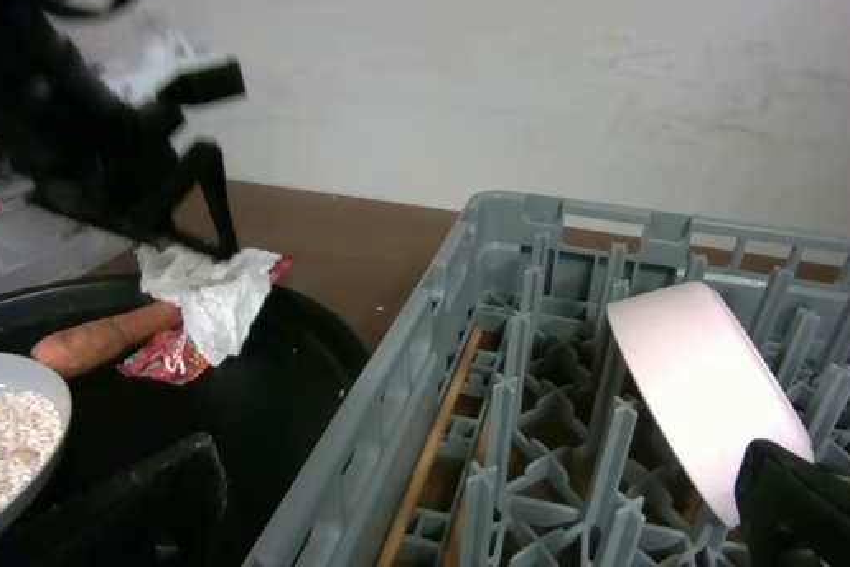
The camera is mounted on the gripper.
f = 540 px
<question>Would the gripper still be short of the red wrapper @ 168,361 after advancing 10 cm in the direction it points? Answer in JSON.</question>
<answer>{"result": true}</answer>
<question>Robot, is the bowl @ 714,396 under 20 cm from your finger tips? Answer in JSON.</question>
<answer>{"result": true}</answer>
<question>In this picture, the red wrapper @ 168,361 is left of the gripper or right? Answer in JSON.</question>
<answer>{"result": "left"}</answer>
